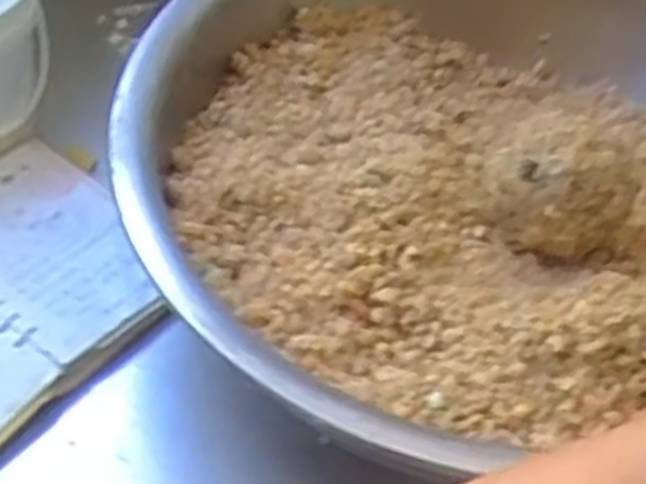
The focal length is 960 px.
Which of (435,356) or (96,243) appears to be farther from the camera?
(96,243)

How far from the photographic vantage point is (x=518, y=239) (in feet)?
2.163

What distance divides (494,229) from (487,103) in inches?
9.43

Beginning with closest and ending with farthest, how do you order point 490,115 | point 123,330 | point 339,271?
point 339,271 < point 123,330 < point 490,115

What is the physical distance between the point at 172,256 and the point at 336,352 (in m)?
0.122

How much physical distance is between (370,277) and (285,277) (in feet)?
0.202

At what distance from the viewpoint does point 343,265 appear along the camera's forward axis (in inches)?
25.70

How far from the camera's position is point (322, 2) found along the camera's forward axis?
0.861m

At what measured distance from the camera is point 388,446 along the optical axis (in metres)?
0.524

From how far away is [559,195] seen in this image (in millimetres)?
615

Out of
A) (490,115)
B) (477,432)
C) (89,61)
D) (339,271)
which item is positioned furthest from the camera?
(89,61)

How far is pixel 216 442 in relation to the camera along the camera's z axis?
68.9 cm

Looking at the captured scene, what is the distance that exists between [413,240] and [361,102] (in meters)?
0.199

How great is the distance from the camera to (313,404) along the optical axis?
0.539 meters

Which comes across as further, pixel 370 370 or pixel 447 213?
pixel 447 213

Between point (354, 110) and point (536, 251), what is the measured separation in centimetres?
23.2

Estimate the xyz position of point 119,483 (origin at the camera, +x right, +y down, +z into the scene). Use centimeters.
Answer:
(-14.2, 16.8, 67.5)

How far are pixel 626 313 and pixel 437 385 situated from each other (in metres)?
0.128

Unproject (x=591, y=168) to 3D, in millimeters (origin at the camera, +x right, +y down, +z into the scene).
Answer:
(172, -47, 615)

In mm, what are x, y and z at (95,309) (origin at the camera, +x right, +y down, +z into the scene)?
(-174, 52, 736)

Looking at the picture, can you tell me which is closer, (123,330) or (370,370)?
(370,370)

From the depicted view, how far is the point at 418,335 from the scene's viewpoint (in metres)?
0.637

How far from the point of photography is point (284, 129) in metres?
0.765
